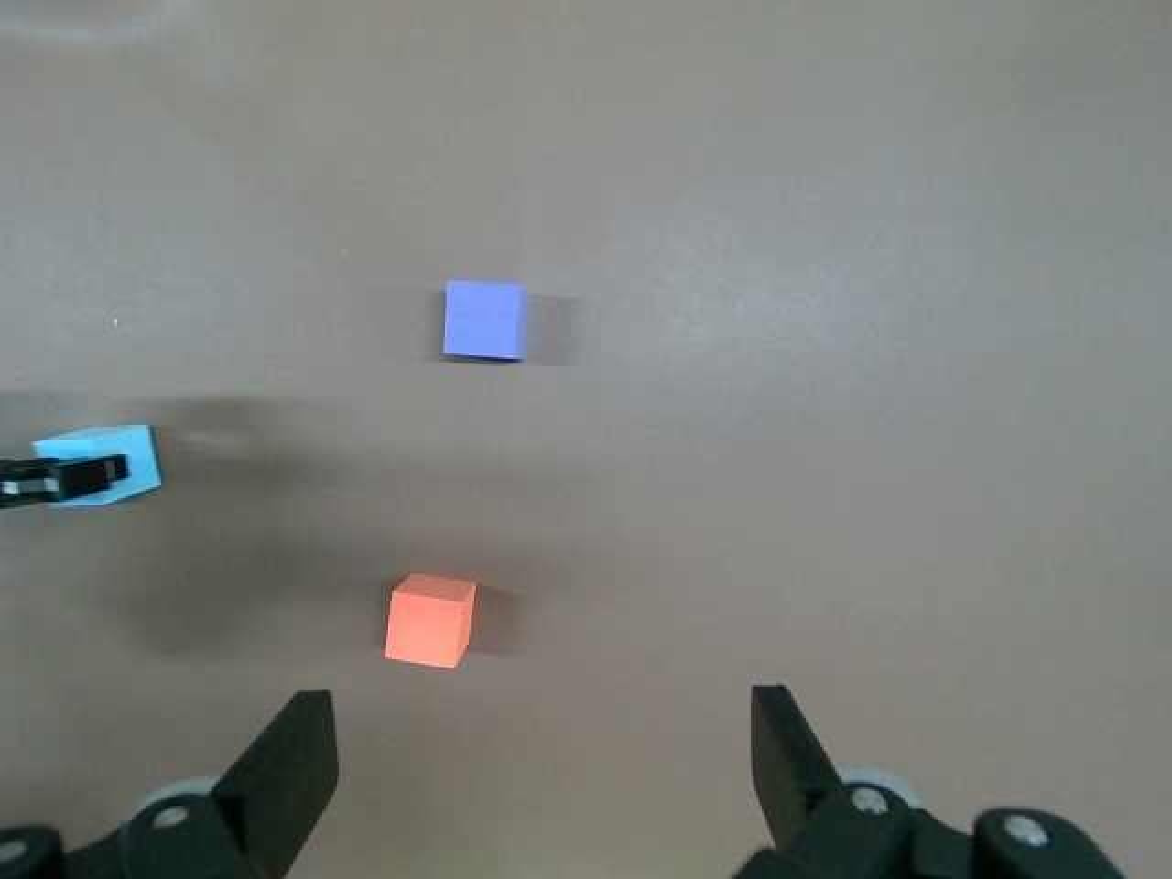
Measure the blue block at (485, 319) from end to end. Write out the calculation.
True size ≈ 6.6 cm
Edge pixels: (446, 316), (526, 323)
Size in the image = sqrt((526 - 446)^2 + (323 - 316)^2) = 80 px
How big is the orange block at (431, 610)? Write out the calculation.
True size ≈ 7.4 cm
Edge pixels: (424, 663), (436, 577)
Size in the image = sqrt((436 - 424)^2 + (663 - 577)^2) = 87 px
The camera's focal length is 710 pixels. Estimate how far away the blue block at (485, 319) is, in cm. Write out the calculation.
Depth = focal length * true size / size in the image = 710 * 6.6 / 80 = 58.6 cm
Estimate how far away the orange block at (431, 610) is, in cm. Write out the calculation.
Depth = focal length * true size / size in the image = 710 * 7.4 / 87 = 60.4 cm
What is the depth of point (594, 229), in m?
0.621
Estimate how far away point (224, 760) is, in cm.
69.4
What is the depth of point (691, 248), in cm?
61.9
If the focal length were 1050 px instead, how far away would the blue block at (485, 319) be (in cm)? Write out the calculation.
Depth = focal length * true size / size in the image = 1050 * 6.6 / 80 = 86.6 cm
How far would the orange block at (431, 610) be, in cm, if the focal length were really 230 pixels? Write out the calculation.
Depth = focal length * true size / size in the image = 230 * 7.4 / 87 = 19.6 cm
